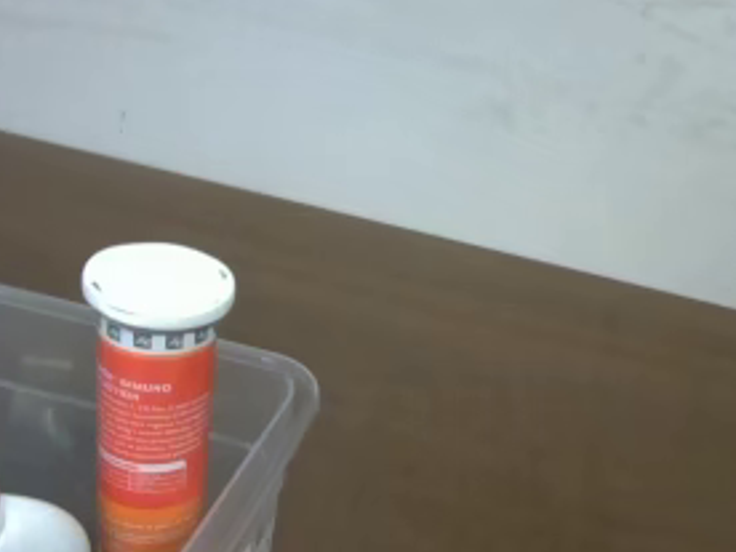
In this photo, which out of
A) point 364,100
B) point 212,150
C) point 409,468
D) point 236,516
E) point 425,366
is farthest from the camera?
point 212,150

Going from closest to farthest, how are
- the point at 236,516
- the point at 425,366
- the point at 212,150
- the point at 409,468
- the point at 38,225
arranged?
the point at 236,516 < the point at 409,468 < the point at 425,366 < the point at 38,225 < the point at 212,150

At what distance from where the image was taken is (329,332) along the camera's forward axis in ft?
1.632

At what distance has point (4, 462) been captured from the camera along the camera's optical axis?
0.323 meters

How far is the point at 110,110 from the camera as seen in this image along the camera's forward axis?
2.213 ft

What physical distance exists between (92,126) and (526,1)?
32.6cm

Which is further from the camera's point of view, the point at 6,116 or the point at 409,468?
the point at 6,116

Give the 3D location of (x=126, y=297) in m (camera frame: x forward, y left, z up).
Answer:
(0.219, 0.055, -0.006)

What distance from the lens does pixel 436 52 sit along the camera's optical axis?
23.26 inches

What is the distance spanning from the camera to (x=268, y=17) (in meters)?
0.615

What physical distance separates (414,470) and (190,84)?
1.200 ft

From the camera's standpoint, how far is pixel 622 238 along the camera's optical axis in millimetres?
599

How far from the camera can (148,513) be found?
0.242 metres

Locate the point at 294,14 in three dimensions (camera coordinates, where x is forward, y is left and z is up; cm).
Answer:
(60.9, 4.3, 17.1)

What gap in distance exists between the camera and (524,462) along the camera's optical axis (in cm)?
40.4

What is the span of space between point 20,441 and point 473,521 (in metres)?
0.173

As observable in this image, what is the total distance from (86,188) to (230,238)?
11.2 cm

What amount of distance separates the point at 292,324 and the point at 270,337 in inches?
0.74

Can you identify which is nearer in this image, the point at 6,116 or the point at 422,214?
the point at 422,214

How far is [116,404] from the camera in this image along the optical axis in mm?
230

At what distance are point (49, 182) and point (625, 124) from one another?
38.3 cm

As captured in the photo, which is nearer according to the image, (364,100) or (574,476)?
(574,476)

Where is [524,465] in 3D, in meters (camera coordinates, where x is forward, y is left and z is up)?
(0.402, -0.074, -0.090)
